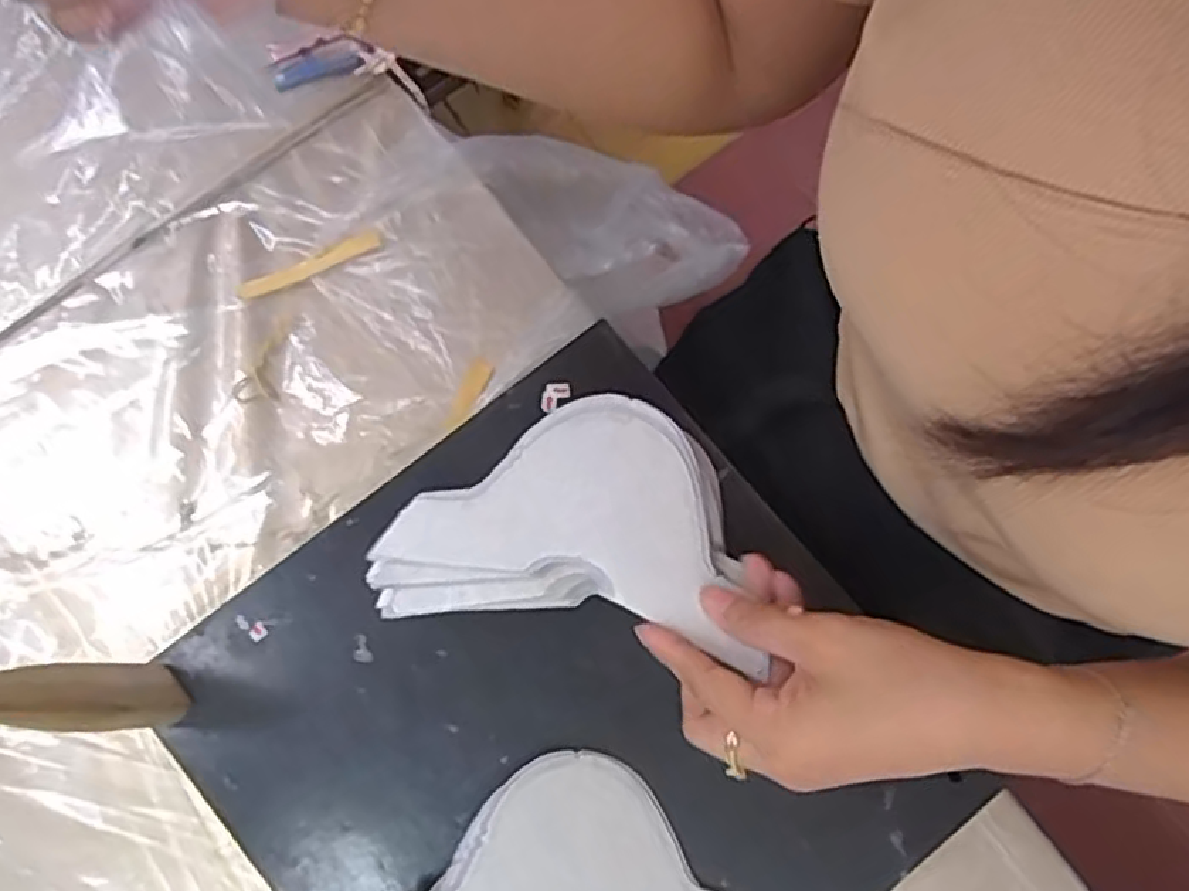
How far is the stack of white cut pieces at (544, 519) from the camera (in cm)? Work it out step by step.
Edges: (369, 586), (763, 653)
Real size ≈ 17.9 cm
Size in pixels = √((763 − 369)² + (653 − 586)²) = 400 px
Focal length ≈ 840 px
Distance = focal length × real size / size in pixels = 840 × 17.9 / 400 = 37.6 cm
